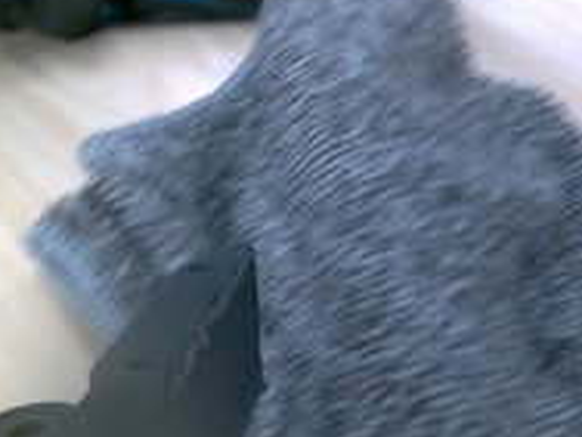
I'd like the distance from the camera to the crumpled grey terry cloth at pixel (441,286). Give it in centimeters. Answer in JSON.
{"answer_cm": 12.8}
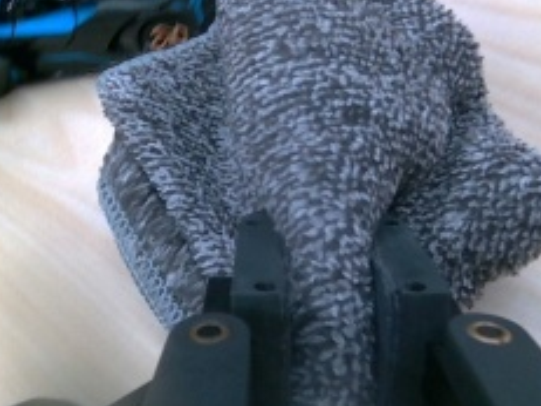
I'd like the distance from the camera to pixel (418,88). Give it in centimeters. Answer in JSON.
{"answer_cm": 9.8}
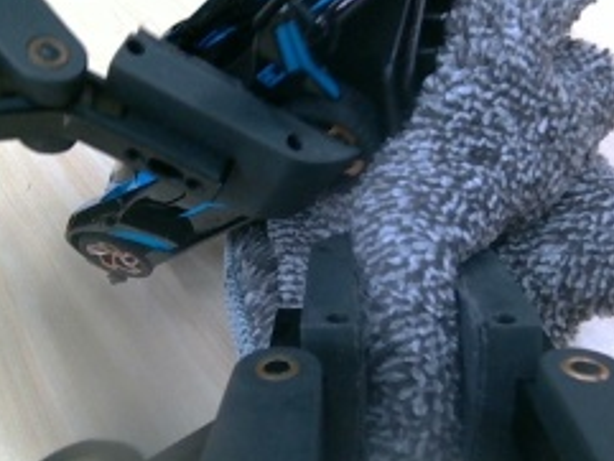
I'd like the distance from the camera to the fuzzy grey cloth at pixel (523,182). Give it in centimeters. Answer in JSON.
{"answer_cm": 8.6}
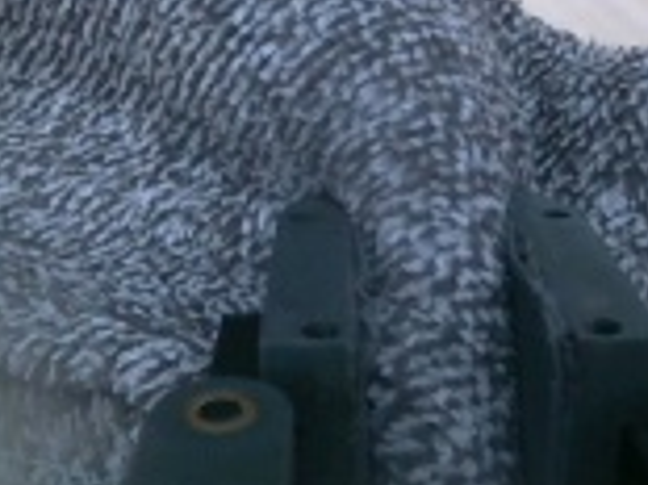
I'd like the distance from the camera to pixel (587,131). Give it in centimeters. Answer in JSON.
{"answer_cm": 9.5}
